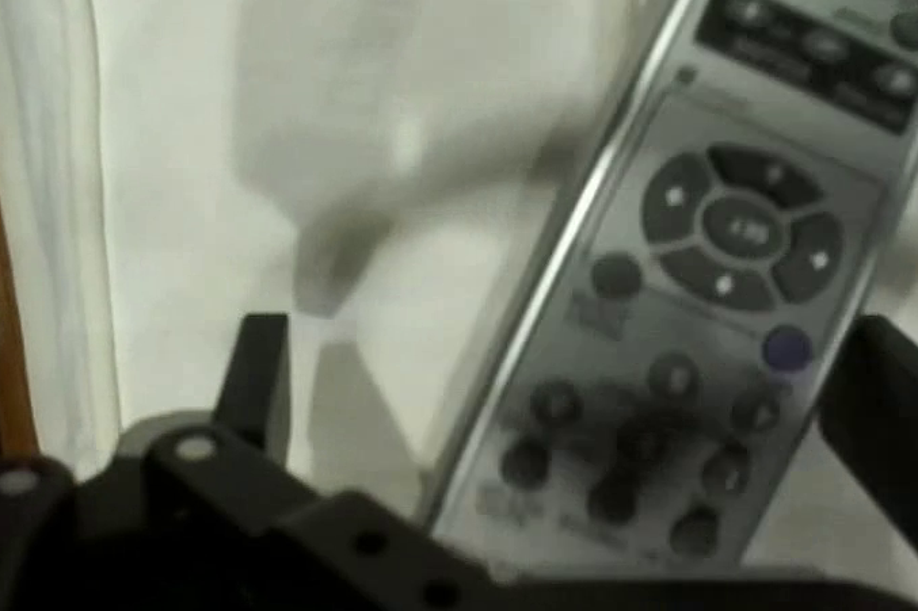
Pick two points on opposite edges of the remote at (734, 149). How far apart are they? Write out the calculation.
Physical size ≈ 4.5 cm
Opposite edges: (616, 95), (896, 224)
Apparent size = √((896 − 616)² + (224 − 95)²) = 308 px
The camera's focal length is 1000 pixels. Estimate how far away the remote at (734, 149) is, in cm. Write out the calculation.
Distance = focal length × physical size / apparent size = 1000 × 4.5 / 308 = 14.6 cm
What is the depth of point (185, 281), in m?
0.208
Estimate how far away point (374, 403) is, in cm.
20.4
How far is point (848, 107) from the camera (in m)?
0.149
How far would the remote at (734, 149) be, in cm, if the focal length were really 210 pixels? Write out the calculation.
Distance = focal length × physical size / apparent size = 210 × 4.5 / 308 = 3.1 cm
